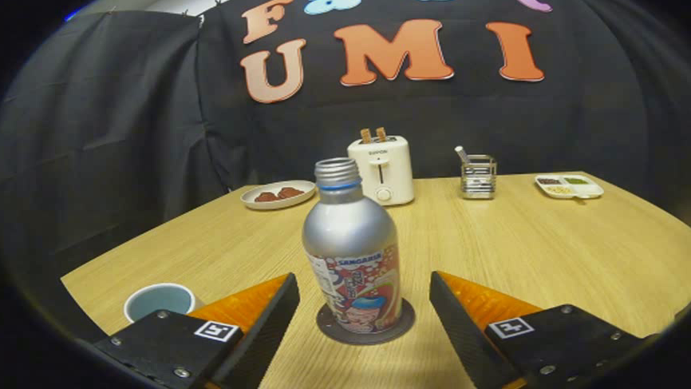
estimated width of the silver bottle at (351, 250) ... 0.07 m
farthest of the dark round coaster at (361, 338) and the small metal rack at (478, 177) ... the small metal rack
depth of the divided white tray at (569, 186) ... 0.46 m
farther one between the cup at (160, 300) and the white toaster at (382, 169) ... the white toaster
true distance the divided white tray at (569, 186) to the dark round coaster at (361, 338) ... 0.59 m
